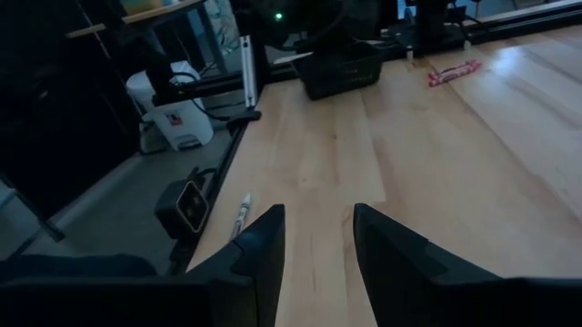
| point [309, 74] distance from viewpoint | 493 mm |
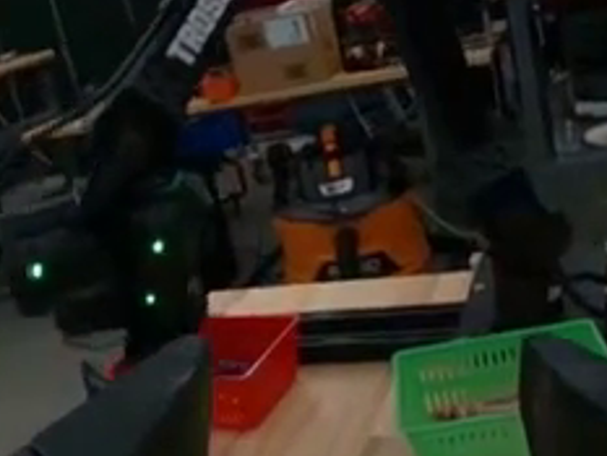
| point [410, 452] distance from viewpoint | 633 mm |
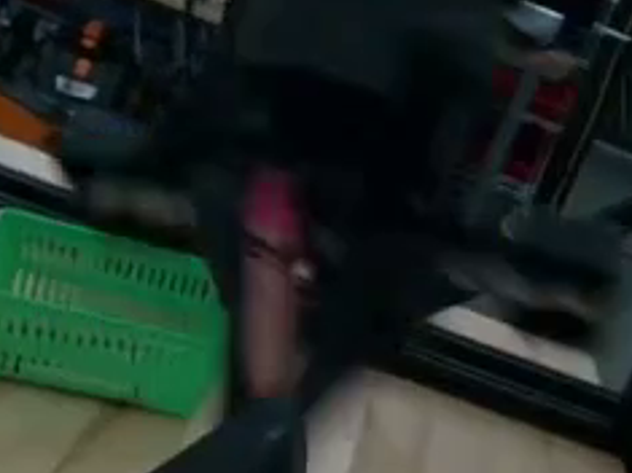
| point [254, 380] distance from viewpoint | 263 mm |
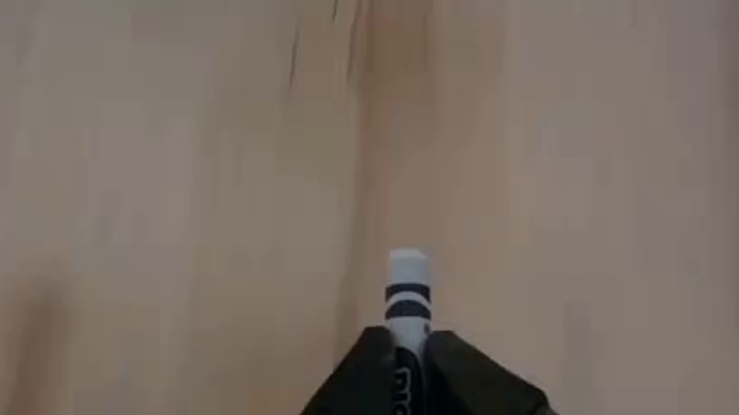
| point [6, 79] distance from viewpoint | 156 mm |
